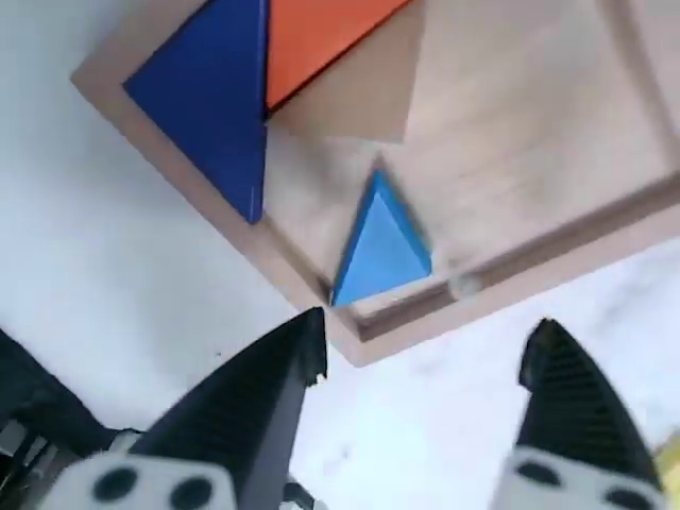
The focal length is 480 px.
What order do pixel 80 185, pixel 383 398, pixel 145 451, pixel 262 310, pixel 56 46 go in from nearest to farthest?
1. pixel 145 451
2. pixel 56 46
3. pixel 80 185
4. pixel 262 310
5. pixel 383 398

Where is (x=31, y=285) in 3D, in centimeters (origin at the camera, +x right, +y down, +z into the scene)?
(-11.1, 1.0, 16.7)

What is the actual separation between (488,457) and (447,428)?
2.7cm

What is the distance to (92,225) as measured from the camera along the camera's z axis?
0.490 feet

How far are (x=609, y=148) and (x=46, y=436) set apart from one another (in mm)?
243

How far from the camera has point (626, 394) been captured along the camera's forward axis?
0.17 metres

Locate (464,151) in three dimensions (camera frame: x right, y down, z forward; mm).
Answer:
(29, -27, 123)

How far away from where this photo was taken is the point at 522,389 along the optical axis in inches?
6.94

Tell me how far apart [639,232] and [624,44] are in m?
0.05

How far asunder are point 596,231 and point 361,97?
74 millimetres

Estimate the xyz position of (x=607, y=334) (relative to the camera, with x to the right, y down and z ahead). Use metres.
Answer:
(0.084, 0.026, 0.157)

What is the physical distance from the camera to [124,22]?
0.11 meters

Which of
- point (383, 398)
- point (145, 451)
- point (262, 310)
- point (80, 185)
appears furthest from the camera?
point (383, 398)

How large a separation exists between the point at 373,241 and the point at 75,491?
0.09 m

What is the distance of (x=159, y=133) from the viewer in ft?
0.41

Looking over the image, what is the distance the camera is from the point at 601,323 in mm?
154

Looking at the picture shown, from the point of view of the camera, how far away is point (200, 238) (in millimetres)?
148

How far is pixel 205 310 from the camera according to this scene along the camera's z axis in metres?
0.17

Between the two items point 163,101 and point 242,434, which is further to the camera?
point 163,101

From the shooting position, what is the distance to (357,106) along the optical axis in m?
0.12

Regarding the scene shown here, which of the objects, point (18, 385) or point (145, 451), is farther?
point (18, 385)

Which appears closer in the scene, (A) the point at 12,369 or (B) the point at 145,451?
(B) the point at 145,451

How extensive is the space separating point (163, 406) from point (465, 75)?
0.17 m
